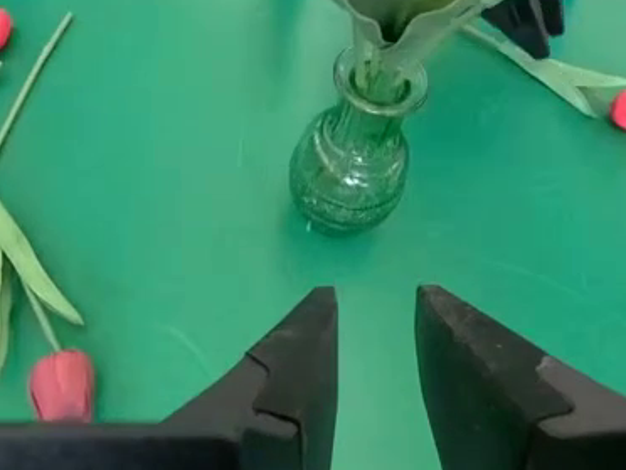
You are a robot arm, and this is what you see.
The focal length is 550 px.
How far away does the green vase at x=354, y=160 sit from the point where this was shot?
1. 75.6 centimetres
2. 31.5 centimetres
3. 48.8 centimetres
2
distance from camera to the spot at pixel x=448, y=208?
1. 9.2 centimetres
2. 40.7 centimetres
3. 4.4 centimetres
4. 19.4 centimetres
2
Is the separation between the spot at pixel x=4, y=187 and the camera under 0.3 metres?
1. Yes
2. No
2
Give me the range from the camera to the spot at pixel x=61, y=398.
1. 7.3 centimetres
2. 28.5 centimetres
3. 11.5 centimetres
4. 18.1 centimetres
2
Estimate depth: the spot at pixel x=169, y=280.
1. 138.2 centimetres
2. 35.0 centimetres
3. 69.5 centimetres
2
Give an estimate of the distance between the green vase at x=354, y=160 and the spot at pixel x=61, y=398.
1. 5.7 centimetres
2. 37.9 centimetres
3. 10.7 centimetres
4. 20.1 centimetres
4
